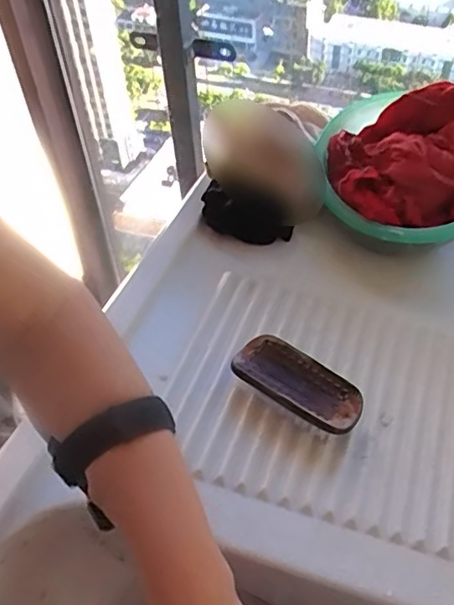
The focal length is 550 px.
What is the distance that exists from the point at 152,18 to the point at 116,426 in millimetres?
818

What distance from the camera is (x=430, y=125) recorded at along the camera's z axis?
676 millimetres

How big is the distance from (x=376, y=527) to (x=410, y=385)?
6.49 inches

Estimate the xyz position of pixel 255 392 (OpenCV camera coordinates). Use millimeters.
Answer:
(27, 85, 507)

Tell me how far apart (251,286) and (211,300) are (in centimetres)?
5.1

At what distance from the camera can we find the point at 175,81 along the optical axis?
0.994 m

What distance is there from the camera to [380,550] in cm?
40.9

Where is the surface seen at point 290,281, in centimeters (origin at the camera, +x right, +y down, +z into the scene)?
(7.3, -2.2, 63.1)

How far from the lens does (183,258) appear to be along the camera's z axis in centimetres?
69.2

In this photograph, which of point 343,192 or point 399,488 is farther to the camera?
point 343,192

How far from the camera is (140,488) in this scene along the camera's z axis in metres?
0.308

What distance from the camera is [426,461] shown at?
465 mm

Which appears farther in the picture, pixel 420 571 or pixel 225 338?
pixel 225 338

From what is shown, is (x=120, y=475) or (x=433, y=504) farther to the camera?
(x=433, y=504)

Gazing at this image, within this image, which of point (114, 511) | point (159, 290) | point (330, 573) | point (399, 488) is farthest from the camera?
point (159, 290)

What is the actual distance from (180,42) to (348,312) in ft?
1.914

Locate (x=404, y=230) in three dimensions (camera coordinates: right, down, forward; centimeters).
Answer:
(19.2, -7.6, 59.5)

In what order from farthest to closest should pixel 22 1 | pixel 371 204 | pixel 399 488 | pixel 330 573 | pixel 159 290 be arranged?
pixel 22 1, pixel 159 290, pixel 371 204, pixel 399 488, pixel 330 573

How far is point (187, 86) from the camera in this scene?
100.4cm

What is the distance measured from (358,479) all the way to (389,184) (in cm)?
33.9

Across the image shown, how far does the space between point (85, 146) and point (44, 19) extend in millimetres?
185

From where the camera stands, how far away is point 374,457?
0.465 metres

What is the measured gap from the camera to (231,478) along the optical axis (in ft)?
1.475
